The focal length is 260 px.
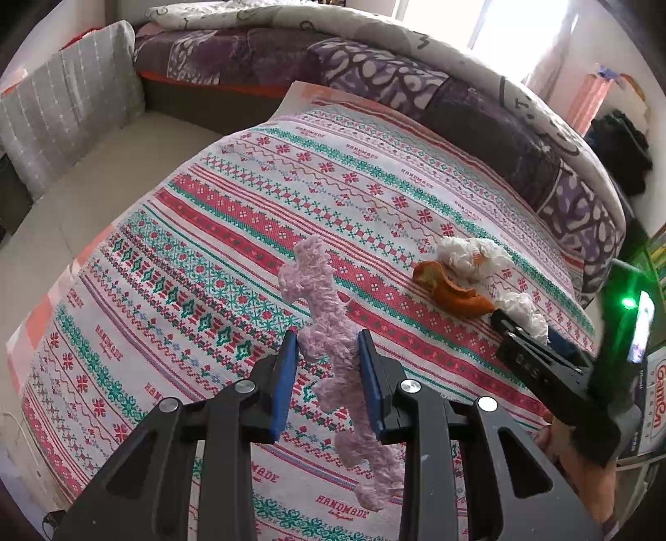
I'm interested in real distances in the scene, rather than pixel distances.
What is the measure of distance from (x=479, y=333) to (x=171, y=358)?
0.254 meters

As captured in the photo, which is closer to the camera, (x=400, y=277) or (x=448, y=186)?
(x=400, y=277)

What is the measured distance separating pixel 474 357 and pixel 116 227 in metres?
0.359

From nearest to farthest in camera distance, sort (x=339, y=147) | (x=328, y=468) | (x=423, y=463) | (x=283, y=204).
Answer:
(x=423, y=463)
(x=328, y=468)
(x=283, y=204)
(x=339, y=147)

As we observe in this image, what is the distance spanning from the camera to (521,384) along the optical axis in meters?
0.180

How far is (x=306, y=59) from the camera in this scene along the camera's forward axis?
0.373 meters

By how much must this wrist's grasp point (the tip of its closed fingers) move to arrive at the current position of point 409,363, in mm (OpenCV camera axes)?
(62, 32, 49)

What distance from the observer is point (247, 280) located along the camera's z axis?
0.190 m

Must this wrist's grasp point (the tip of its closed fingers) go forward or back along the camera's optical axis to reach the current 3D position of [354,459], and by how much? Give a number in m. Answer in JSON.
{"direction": "back", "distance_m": 0.032}

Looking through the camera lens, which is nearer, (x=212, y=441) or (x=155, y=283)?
(x=212, y=441)

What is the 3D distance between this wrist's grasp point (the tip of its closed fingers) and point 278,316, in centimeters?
6.1

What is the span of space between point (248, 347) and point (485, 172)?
406mm

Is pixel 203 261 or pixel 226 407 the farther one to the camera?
pixel 203 261

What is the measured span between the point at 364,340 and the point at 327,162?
0.706 ft

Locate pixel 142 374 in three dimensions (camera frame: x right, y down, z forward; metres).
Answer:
(-0.134, 0.072, 0.140)

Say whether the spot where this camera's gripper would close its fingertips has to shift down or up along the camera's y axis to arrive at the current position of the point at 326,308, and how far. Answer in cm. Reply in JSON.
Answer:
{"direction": "up", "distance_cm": 1.9}

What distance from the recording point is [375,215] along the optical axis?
23.8 centimetres

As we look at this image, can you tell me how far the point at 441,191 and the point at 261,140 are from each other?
220 millimetres

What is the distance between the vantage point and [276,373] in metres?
0.085

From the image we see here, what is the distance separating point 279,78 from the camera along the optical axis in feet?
1.356

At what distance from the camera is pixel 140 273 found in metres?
0.174

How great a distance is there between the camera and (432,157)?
0.312 meters

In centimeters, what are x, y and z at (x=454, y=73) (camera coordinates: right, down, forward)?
(24.9, -40.0, 34.0)

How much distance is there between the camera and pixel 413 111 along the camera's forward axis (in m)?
0.359

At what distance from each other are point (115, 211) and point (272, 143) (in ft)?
2.001

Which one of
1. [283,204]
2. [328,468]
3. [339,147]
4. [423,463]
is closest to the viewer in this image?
[423,463]

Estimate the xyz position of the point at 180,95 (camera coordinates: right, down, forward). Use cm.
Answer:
(-51.0, -62.1, 61.1)
